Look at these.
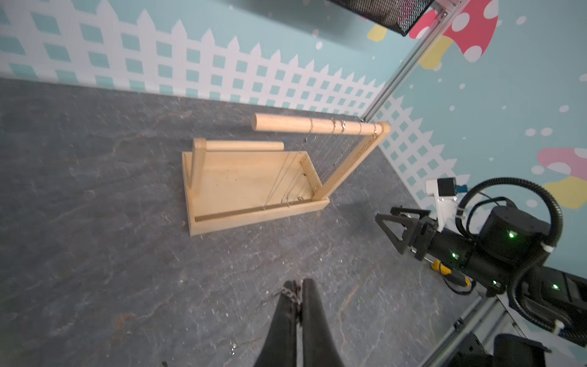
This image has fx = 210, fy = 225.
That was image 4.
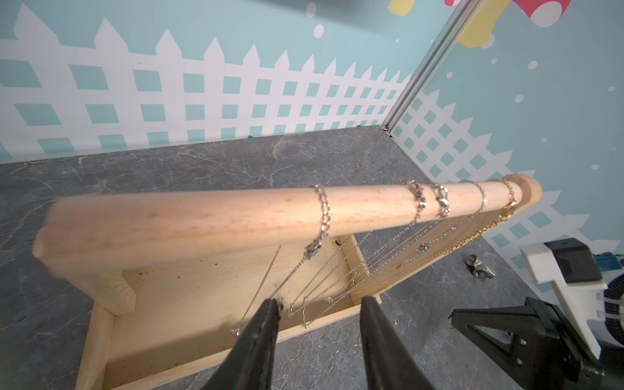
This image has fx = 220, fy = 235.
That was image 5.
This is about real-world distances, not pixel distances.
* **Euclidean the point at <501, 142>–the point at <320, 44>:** 492 mm.
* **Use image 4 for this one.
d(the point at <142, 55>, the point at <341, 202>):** 580 mm.
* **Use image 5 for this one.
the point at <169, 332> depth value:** 226 mm.
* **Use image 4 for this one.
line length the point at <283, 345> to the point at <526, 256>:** 402 mm.
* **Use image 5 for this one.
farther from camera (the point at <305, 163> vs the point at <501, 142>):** The point at <501, 142>.
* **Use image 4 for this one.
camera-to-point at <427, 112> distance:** 745 mm.
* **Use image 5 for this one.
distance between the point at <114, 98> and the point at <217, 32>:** 170 mm.
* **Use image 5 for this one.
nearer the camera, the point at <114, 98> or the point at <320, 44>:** The point at <114, 98>.
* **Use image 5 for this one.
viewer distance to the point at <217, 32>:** 318 mm.
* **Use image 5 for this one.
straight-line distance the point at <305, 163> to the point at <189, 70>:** 249 mm.
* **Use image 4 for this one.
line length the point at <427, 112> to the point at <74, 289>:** 973 mm.
